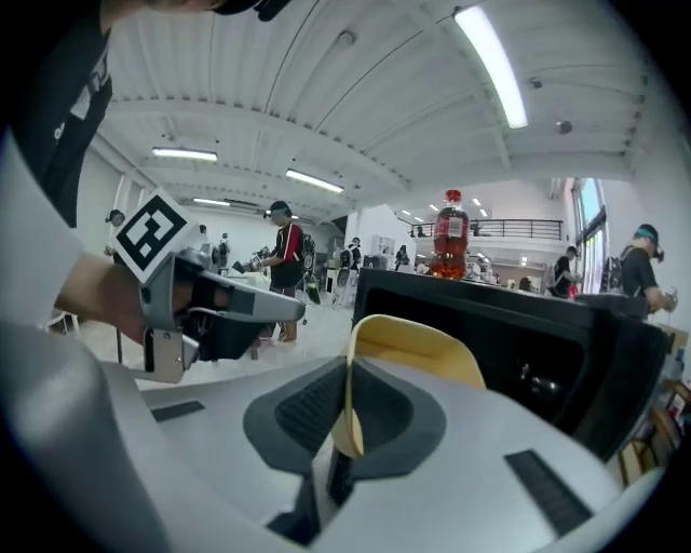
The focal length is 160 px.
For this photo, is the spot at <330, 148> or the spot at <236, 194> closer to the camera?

the spot at <330, 148>

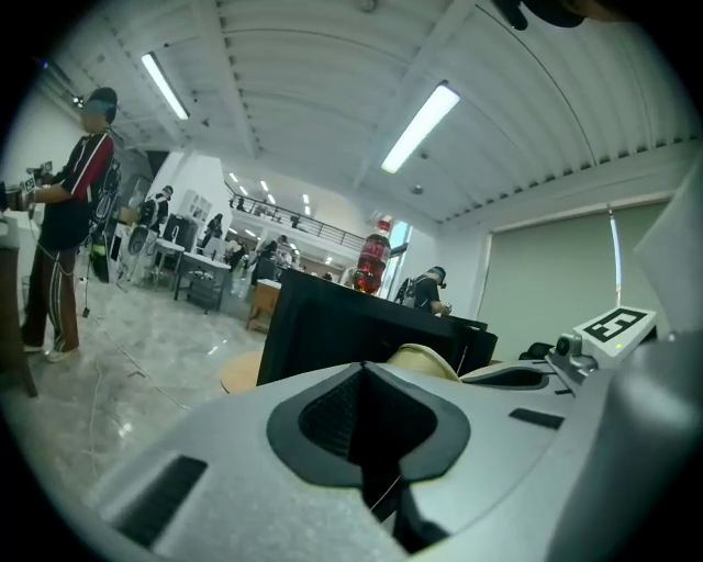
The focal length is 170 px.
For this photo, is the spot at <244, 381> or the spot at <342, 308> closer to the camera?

the spot at <342, 308>

